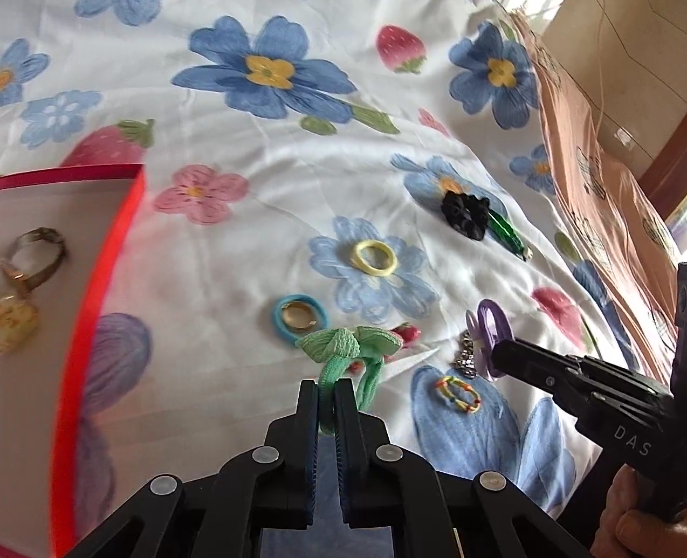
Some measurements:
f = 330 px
Estimate the true distance between the spot at pixel column 128, row 104 and the spot at pixel column 374, row 228. Report lengths in cm. Format: JSON
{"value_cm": 33.5}
If I drew a straight line from the spot at pixel column 268, row 86 to the spot at pixel column 305, row 298, how long would it be? Report lengths in cm. Format: JSON
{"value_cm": 37.1}
Calculate the distance from the spot at pixel column 138, row 360 to the spot at pixel column 265, row 326. Report lengths in cm. Format: JSON
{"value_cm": 8.2}
Can you tell if the spot at pixel column 399, row 327 is closer to the camera than the spot at pixel column 268, row 86? Format: JSON
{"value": true}
What is the distance between the camera and the spot at pixel column 128, row 104? Report lengths in cm. Format: JSON
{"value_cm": 30.3}
So how far away from us is the spot at pixel column 265, row 326 in this picture? Report lengths in cm. Format: JSON
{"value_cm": 20.4}
